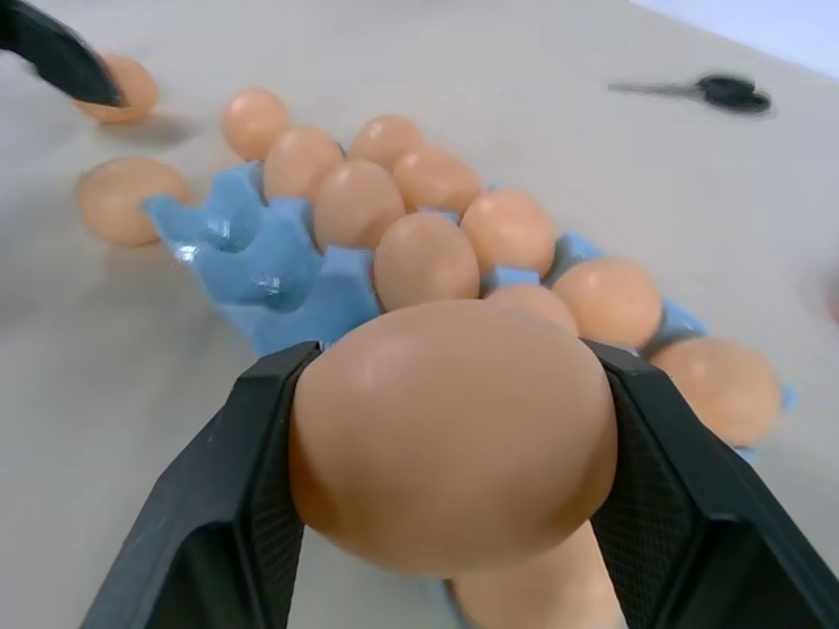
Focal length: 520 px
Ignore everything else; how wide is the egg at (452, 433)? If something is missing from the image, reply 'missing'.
~1.9 inches.
